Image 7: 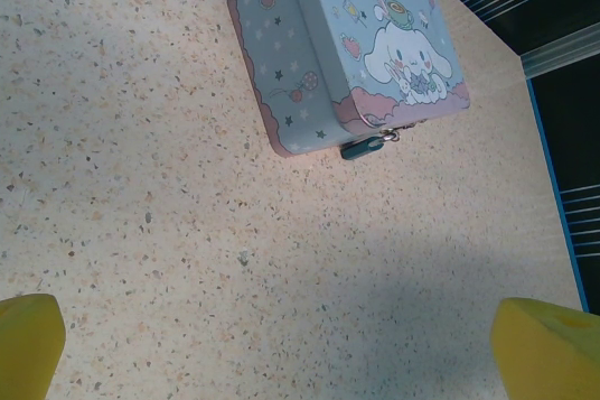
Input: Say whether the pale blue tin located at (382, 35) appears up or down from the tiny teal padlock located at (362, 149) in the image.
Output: Up
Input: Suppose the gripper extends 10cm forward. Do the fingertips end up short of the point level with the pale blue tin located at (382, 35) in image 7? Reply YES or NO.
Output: YES
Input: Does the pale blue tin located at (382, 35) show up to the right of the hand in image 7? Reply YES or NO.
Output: YES
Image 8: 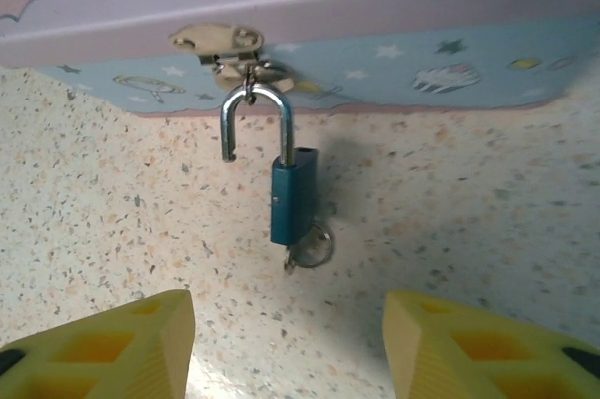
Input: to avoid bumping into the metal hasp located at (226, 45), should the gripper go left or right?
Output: Right
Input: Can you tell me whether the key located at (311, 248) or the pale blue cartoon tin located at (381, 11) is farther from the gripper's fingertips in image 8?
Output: The pale blue cartoon tin
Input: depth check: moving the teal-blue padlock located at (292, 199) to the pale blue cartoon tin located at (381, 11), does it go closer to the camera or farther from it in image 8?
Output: Closer
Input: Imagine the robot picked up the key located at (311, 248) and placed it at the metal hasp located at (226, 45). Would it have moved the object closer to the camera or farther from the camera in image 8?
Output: Closer
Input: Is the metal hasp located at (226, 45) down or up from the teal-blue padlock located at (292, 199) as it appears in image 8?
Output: Up
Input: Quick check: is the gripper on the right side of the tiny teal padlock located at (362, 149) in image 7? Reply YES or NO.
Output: NO
